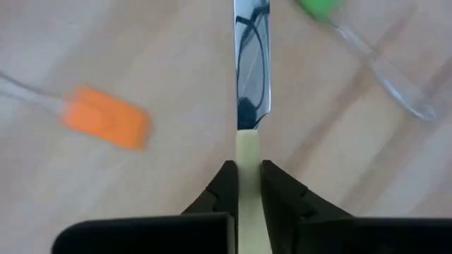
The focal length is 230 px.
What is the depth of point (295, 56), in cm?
18.0
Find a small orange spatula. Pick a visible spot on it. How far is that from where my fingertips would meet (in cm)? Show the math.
Where the fingertips would meet: pixel (249, 169), depth ≈ 11.0 cm
Small orange spatula: pixel (94, 113), depth ≈ 17.4 cm
Ahead = object depth − fingertip depth = 17.4 − 11.0 = 6.4 cm
Right of the fingertips ≈ -11.2 cm
Down from the fingertips ≈ -3.1 cm
Distance = √(ahead² + right² + down²) = √(6.4² + (-11.2)² + (-3.1)²) = 13.3 cm
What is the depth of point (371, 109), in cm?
17.6
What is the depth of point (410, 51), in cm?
18.0
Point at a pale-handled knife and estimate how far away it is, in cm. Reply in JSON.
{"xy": [255, 233], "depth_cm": 8.8}
